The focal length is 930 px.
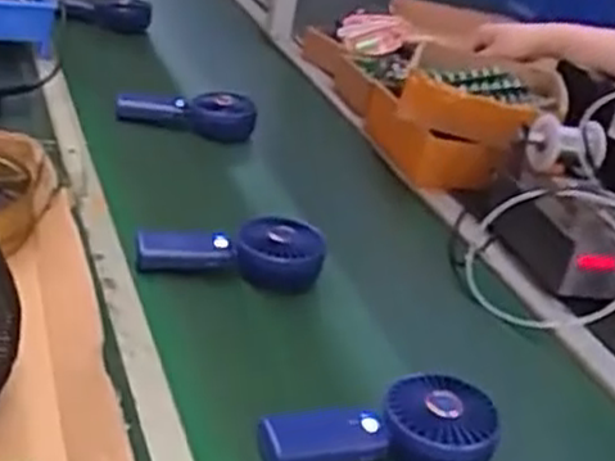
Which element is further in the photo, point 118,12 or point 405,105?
point 118,12

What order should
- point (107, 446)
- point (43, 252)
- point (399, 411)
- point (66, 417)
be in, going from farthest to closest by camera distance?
point (43, 252), point (399, 411), point (66, 417), point (107, 446)

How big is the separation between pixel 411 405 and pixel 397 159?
52.8cm

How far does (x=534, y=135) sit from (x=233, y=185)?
1.217 ft

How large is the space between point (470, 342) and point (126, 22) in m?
0.841

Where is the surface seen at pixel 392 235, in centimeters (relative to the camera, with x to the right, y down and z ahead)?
(10.0, 0.6, 111.4)

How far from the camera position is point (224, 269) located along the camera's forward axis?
2.908 ft

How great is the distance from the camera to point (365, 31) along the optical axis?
4.862ft

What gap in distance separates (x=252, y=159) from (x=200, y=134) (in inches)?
2.88

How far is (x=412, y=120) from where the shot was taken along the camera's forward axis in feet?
3.838

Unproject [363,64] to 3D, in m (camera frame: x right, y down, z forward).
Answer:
(0.088, -0.258, 1.450)

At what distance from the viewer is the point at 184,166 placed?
1.173 meters

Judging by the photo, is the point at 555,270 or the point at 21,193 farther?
the point at 555,270

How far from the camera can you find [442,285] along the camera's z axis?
100.3 cm

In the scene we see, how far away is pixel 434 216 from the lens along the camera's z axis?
110.9 cm

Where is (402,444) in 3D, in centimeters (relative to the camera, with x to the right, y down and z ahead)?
(6.8, 15.4, 68.7)

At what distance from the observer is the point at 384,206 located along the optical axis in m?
1.167

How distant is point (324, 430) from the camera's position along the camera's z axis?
689 millimetres

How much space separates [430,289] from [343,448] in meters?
0.350

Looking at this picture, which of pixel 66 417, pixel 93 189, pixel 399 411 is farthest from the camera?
pixel 93 189

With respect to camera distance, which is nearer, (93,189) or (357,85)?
(93,189)

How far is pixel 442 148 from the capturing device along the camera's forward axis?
45.82 inches

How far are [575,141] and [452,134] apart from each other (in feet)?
0.491
